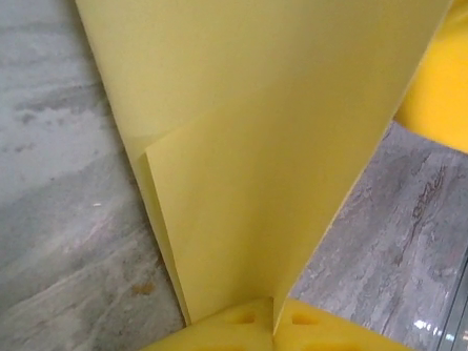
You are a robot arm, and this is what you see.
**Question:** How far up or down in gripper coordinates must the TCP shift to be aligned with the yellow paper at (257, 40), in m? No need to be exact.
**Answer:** It's 0.06 metres up.

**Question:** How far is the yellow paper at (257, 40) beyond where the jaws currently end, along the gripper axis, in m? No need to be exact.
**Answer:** About 0.01 metres along the axis.

